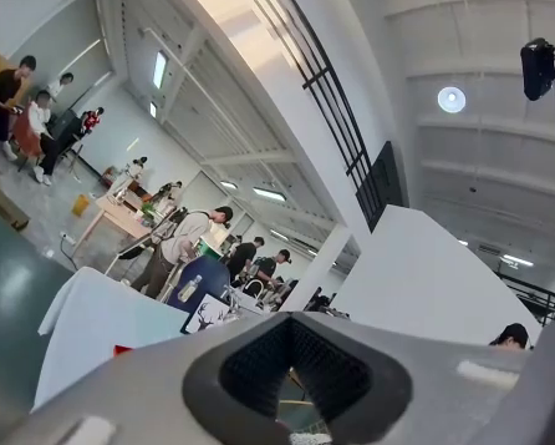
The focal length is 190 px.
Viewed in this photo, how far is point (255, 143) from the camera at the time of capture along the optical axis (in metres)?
3.151

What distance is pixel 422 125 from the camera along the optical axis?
346.4 centimetres

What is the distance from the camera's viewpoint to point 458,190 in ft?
13.071

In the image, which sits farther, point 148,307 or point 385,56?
point 385,56

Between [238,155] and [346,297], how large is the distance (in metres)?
3.571

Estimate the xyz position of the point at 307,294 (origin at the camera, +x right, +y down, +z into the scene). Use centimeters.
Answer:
(46.4, 112.1, 277.8)

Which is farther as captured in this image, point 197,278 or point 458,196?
point 458,196

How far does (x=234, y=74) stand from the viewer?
6.449 feet

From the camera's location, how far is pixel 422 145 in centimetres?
390.3

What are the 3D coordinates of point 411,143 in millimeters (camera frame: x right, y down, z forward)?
(3198, -1890, 3702)

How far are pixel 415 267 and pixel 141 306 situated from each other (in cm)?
357.4

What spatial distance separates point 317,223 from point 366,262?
4.142ft

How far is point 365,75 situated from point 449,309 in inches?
163.04

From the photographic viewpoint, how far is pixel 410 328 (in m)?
2.239

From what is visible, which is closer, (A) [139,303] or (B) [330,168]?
(A) [139,303]

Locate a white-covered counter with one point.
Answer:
(92, 327)

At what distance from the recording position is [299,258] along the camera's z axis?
513.5 centimetres

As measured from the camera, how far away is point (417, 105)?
10.489 feet
